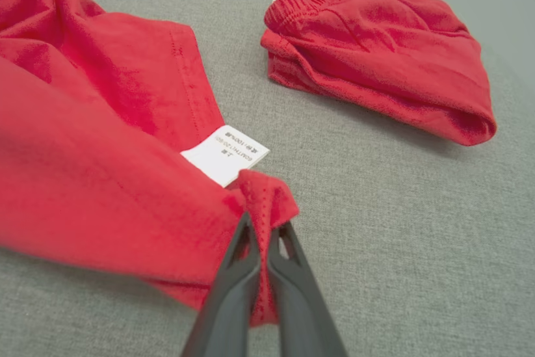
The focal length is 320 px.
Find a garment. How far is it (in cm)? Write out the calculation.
Pixel: (372, 46)
Endpoints: (266, 11), (488, 85)
Size in pixels = sqrt((488 - 266)^2 + (85 - 11)^2) = 234 px
Real size: about 14.2 cm
Distance = focal length * real size / size in pixels = 320 * 14.2 / 234 = 19.4 cm
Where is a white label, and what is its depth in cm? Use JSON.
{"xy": [227, 153], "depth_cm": 17.5}
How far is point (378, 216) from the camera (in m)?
0.17
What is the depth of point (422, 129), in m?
0.19
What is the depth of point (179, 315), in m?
0.13
